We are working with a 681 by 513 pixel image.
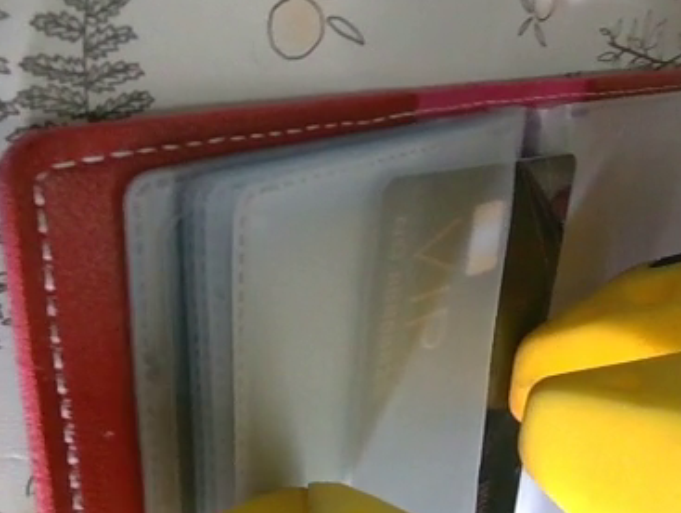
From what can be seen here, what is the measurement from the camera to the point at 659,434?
9.2cm

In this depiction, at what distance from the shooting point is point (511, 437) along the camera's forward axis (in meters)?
0.140

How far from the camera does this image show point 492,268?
0.401ft

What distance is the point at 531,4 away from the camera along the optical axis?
119mm

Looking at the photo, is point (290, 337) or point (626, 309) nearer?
point (290, 337)

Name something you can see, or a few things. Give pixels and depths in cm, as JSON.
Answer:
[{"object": "pale shiny card", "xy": [438, 277], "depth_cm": 11.2}, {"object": "thin dark plastic card", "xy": [548, 205], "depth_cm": 13.1}, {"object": "small red card holder", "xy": [69, 350], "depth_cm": 7.5}]

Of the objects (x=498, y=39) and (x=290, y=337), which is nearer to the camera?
(x=290, y=337)

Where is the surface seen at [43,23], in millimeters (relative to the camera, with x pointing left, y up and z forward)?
(29, 23, 68)

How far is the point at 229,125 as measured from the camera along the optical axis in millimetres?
82

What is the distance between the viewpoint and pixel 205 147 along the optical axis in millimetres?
81

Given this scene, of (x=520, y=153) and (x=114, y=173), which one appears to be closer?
(x=114, y=173)

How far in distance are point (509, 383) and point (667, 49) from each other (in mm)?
78

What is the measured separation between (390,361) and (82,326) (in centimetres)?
4.8

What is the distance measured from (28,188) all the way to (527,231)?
3.42 inches

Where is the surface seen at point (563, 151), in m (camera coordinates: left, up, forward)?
(-0.039, 0.018, 0.130)

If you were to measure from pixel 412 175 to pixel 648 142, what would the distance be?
0.073 meters

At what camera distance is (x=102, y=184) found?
0.073 m

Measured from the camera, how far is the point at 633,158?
14.8 centimetres
